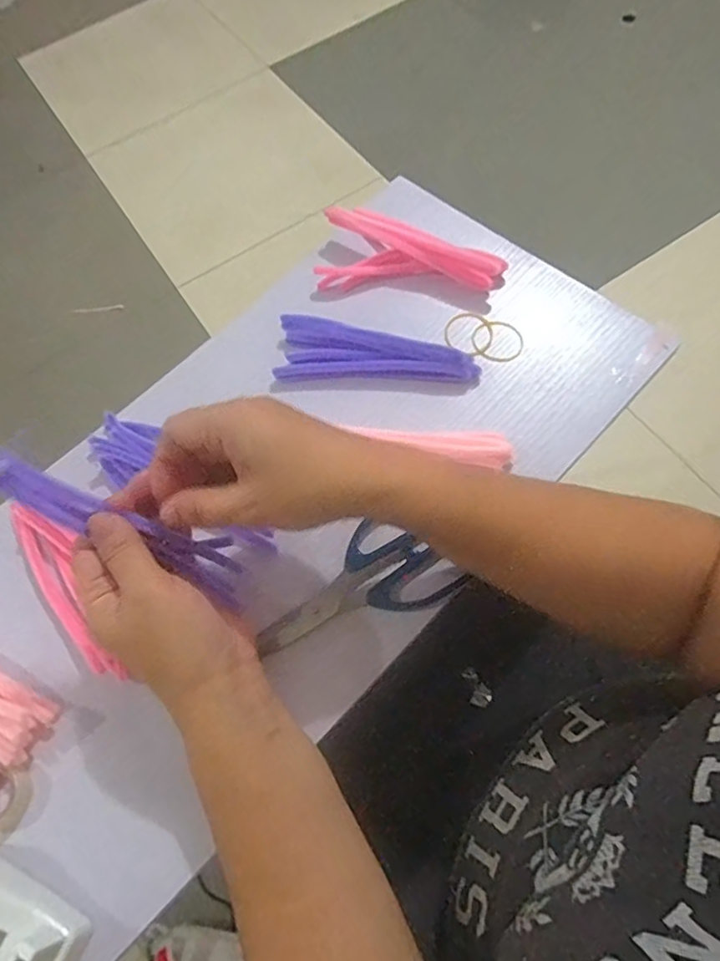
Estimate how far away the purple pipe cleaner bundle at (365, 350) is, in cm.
44.1
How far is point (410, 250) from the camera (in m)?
0.454
